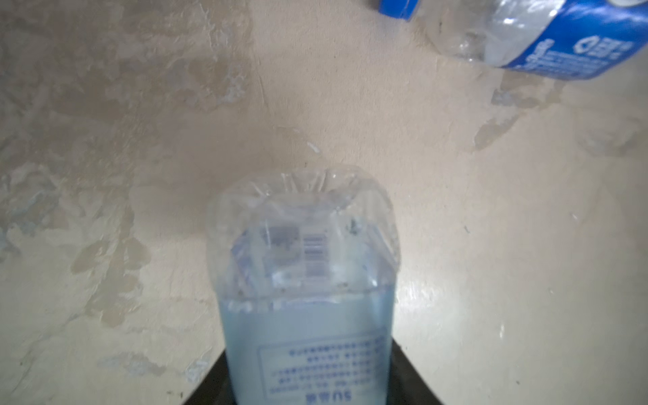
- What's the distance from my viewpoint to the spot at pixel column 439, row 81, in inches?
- 5.6 inches
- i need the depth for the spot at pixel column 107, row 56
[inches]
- 5.1 inches
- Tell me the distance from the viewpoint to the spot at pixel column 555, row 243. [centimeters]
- 16.0 centimeters
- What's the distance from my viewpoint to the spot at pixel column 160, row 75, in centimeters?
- 13.2 centimeters
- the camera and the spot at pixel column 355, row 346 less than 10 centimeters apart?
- yes
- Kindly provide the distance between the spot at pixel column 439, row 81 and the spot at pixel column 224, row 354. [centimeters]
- 17.3 centimeters
